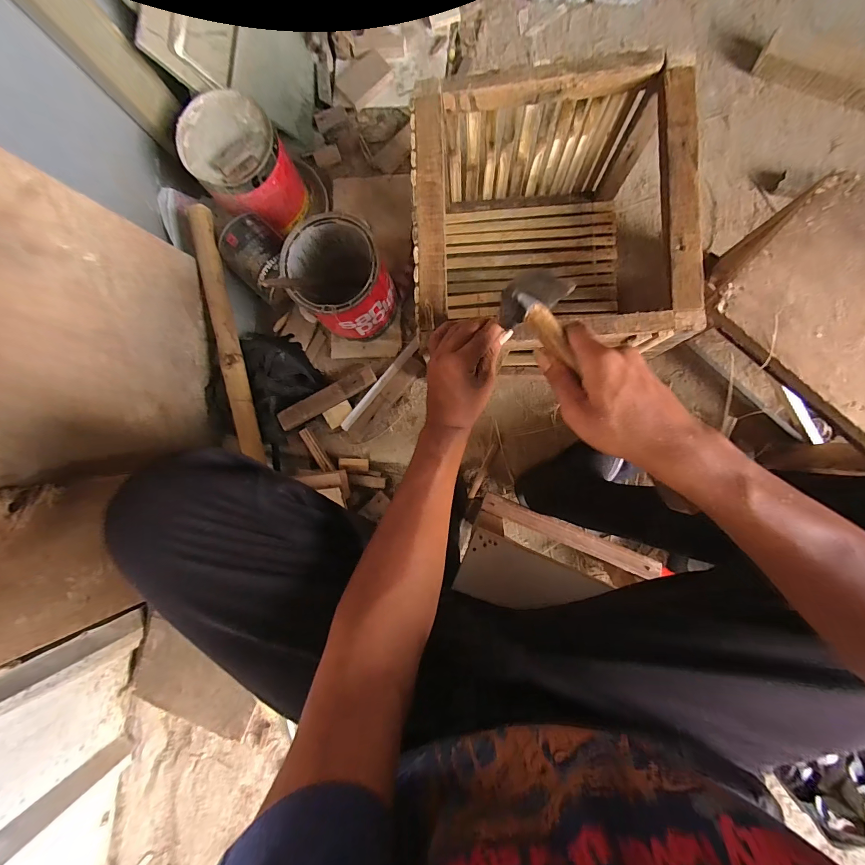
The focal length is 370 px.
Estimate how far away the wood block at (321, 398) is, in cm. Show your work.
Opposite edges: (280, 426), (373, 371)
Real span ~ 20.0 cm
Span in pixels = sqrt((373 - 280)**2 + (426 - 371)**2) = 108 px
Depth = focal length * real span / span in pixels = 370 * 20.0 / 108 = 68.5 cm
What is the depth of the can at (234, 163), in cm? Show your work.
Opposite edges: (189, 101), (298, 222)
Real span ~ 28.7 cm
Span in pixels = sqrt((298 - 189)**2 + (222 - 101)**2) = 163 px
Depth = focal length * real span / span in pixels = 370 * 28.7 / 163 = 65.1 cm
